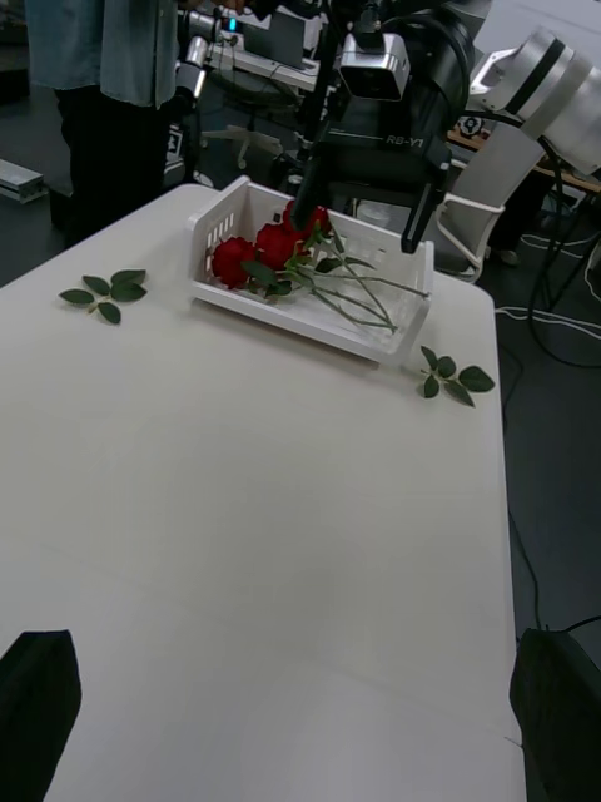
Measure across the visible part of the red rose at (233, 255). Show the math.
Real size ≈ 7.5 cm
Endpoints: (225, 283), (239, 237)
Size in the image = √((239 − 225)² + (283 − 237)²) = 48 px
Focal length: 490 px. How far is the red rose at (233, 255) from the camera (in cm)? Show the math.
Distance = focal length × real size ÷ size in the image = 490 × 7.5 ÷ 48 = 76.6 cm
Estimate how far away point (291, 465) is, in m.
0.565
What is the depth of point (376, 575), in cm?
48.7
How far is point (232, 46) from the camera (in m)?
2.666
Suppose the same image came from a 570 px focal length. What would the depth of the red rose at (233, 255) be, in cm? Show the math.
Distance = focal length × real size ÷ size in the image = 570 × 7.5 ÷ 48 = 89.1 cm
